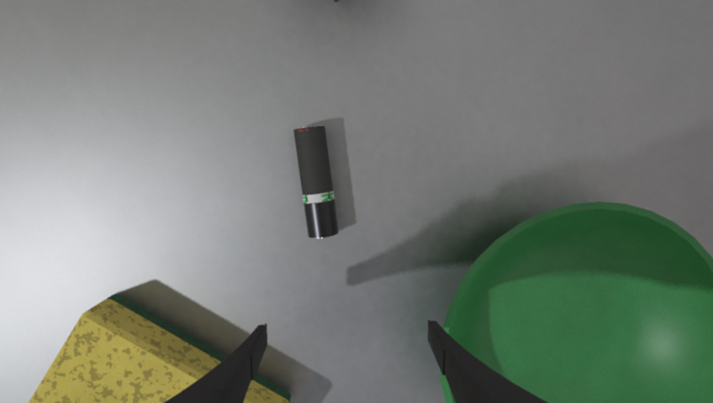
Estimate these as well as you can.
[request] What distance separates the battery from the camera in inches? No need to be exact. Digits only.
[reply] 7
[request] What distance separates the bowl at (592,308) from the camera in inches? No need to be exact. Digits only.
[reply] 8
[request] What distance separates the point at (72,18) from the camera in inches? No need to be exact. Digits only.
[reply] 8
